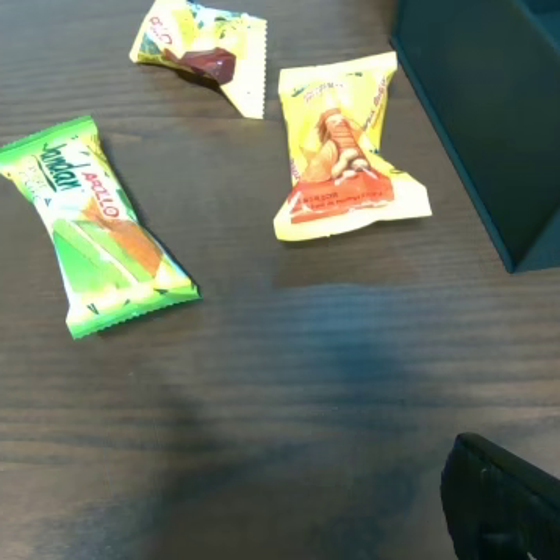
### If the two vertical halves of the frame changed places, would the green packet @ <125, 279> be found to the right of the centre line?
Yes

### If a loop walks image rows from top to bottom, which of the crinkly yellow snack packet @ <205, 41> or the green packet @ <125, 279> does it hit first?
The crinkly yellow snack packet

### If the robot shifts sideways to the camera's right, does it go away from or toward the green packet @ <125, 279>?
Away from

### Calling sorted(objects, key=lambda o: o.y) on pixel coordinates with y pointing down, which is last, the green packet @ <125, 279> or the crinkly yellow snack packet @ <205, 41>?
The green packet

